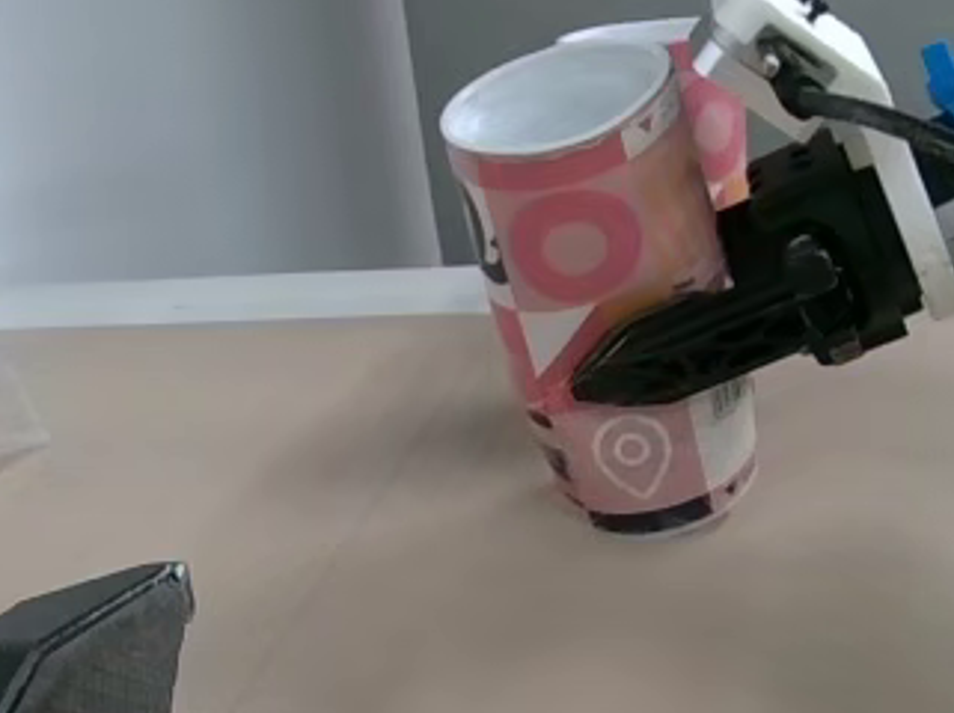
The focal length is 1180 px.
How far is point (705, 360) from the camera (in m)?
0.341
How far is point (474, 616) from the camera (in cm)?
35.2
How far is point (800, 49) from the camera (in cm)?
29.9
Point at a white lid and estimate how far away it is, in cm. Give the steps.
Pixel: (548, 102)
Endpoints: (446, 136), (669, 62)
Apparent span = √((669 - 446)² + (136 - 62)²) = 235 px
Real span ≈ 6.5 cm
Depth = focal length · real span / apparent span = 1180 · 6.5 / 235 = 32.6 cm
